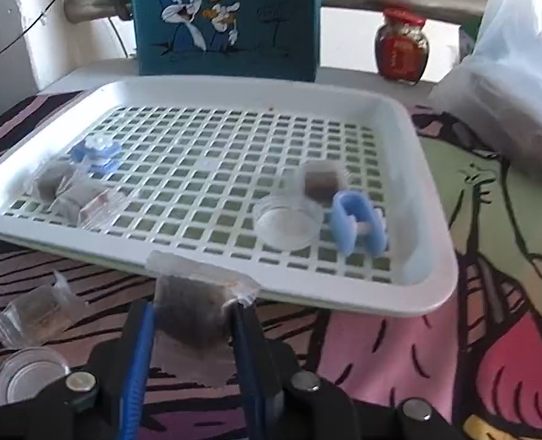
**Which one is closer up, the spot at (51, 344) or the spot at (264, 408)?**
the spot at (264, 408)

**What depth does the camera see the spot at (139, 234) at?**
about 21.4 cm

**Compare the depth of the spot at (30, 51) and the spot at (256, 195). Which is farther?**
the spot at (30, 51)

